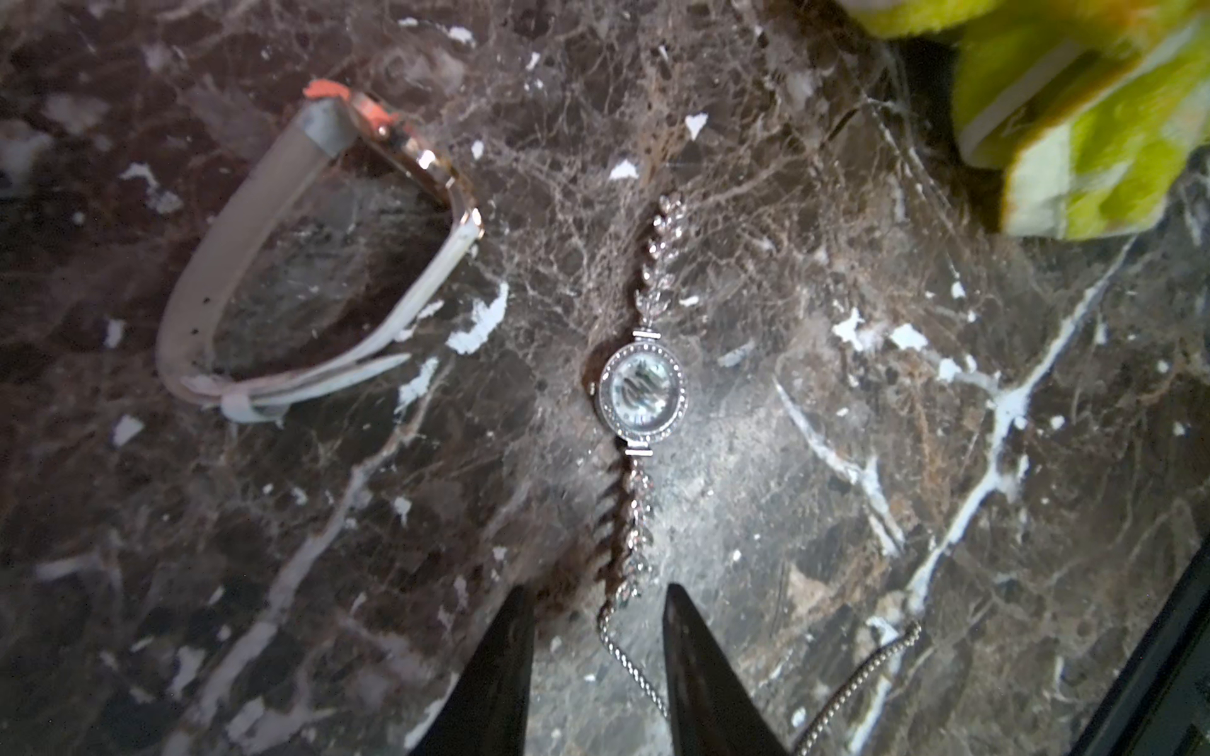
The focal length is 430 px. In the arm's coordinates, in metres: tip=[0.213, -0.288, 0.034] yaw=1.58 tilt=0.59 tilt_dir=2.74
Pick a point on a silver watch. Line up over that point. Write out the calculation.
Silver watch: at (641, 392)
Where the gripper would land: (574, 568)
Error right in the image ≈ 0.019 m
Error up in the image ≈ 0.045 m
Image right, in the arm's axes = (cos(yaw), sin(yaw)) = (cos(1.58), sin(1.58)) = (-0.009, 1.000)
Image up, in the arm's axes = (-sin(yaw), cos(yaw)) = (-1.000, -0.009)
Move = error right × image right + error up × image up = 0.019 × (-0.009, 1.000) + 0.045 × (-1.000, -0.009) = (-0.045, 0.019) m
Target = tip + move = (0.213, -0.288) + (-0.045, 0.019) = (0.168, -0.269) m
Length of the move = √((-0.045)² + 0.019²) = 0.049 m
Lined up already (within 0.02 m)? 0.049 ≥ 0.02, so no
